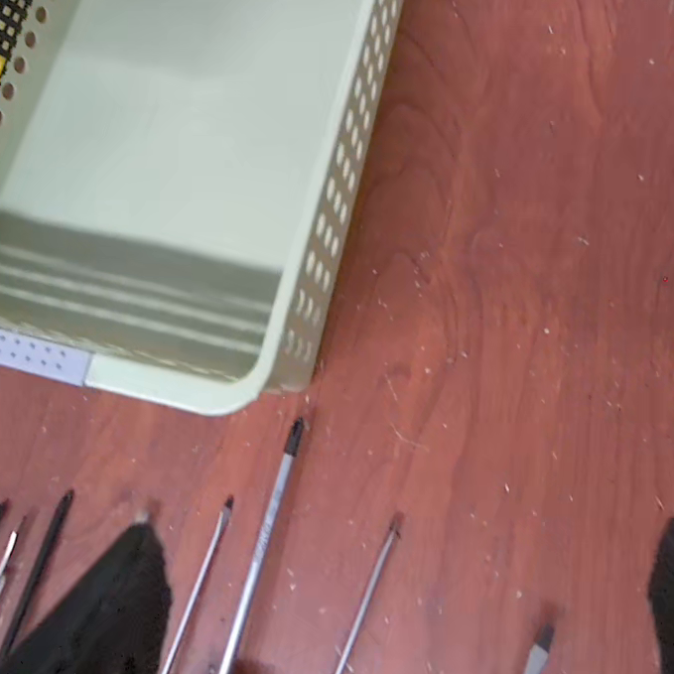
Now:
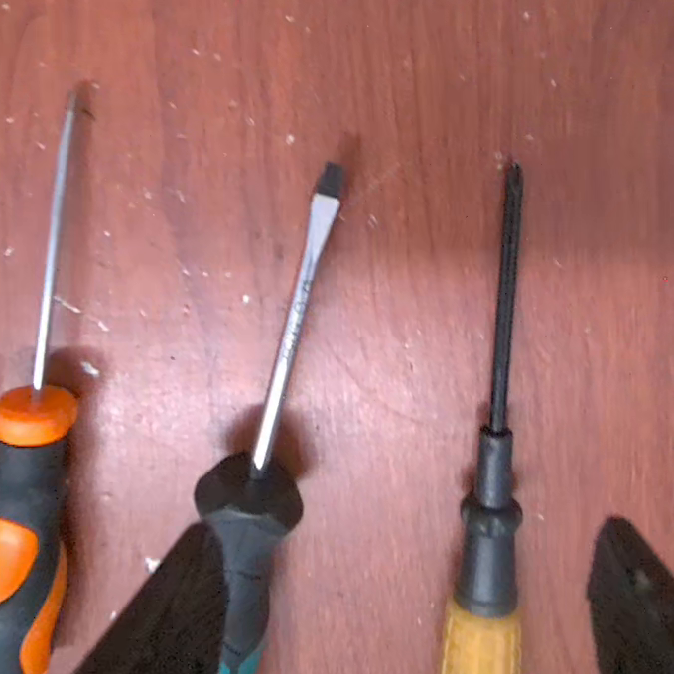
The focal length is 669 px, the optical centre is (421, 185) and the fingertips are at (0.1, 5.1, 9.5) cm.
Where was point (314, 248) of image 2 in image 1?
out of view
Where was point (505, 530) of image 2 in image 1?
out of view
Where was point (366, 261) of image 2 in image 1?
out of view
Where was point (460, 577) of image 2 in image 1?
out of view
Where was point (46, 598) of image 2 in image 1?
out of view
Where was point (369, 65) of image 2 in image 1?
[579, 559]
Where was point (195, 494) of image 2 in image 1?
out of view
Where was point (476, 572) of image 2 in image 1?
out of view
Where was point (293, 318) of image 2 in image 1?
out of view
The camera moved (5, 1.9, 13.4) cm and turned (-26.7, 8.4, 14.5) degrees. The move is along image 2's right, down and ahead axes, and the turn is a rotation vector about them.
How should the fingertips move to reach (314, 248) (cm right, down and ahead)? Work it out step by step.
Match in image 1: out of view, so can't triangulate
Depth by eye ≈ 16.5 cm
Right of the camera ≈ -2.6 cm
Down from the camera ≈ 1.4 cm
Offset = (right, down, depth) − fingertips = (-2.6, 1.4, 16.5) − (0.1, 5.1, 9.5) = (-2.7, -3.7, 7.0) cm
Between the fingers? no
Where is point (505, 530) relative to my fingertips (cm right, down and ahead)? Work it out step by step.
Match in image 1: out of view, so can't triangulate
Depth by eye ≈ 17.5 cm
Right of the camera ≈ 2.2 cm
Down from the camera ≈ 8.4 cm
Offset = (right, down, depth) − fingertips = (2.2, 8.4, 17.5) − (0.1, 5.1, 9.5) = (2.1, 3.3, 8.0) cm
Between the fingers? no
